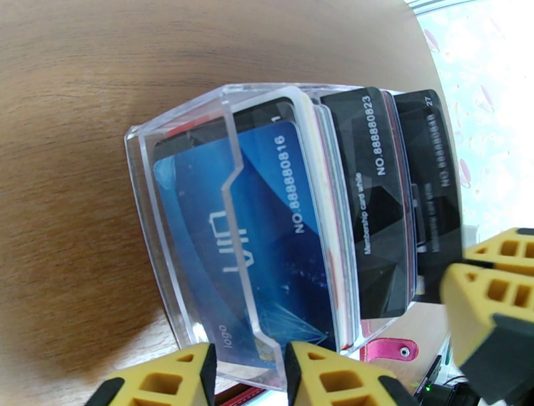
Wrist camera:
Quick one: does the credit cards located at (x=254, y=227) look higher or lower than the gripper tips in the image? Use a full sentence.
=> The credit cards located at (x=254, y=227) is higher in the image.
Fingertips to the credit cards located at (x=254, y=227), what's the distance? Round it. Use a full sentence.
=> Measured at the fingertips, my distance to the credit cards located at (x=254, y=227) is 5 centimeters.
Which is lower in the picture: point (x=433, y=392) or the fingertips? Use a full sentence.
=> Point (x=433, y=392) is lower in the picture.
